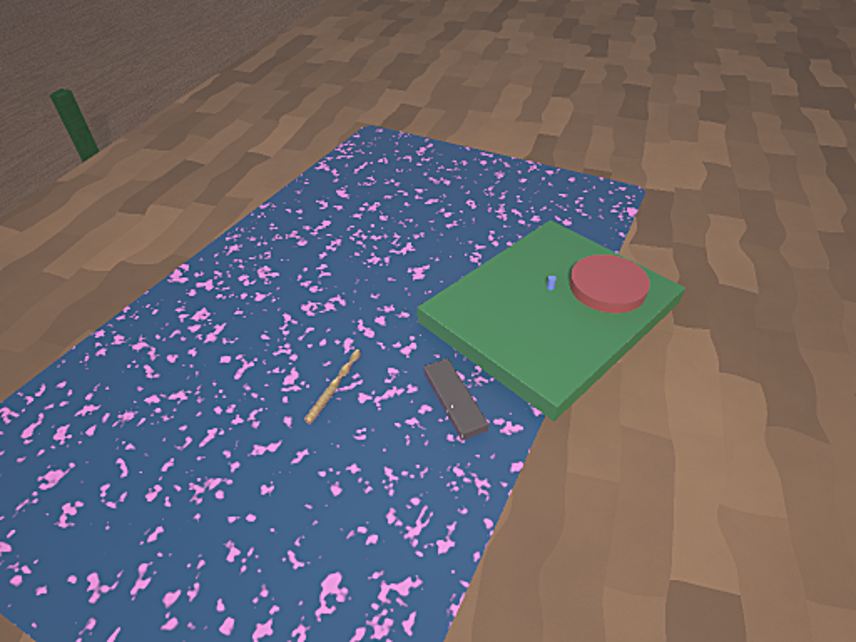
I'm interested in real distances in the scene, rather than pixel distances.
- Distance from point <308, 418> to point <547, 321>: 16.2 centimetres
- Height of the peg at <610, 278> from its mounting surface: 0.8 centimetres
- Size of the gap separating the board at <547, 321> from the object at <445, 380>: 1.3 centimetres
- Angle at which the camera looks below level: 45°
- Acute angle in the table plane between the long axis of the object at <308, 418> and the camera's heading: 26°
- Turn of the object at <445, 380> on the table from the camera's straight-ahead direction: 22°
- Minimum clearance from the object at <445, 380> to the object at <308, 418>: 4.3 centimetres
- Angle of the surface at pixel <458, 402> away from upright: 90°
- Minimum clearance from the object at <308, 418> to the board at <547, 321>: 4.8 centimetres
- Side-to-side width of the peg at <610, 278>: 5.2 centimetres
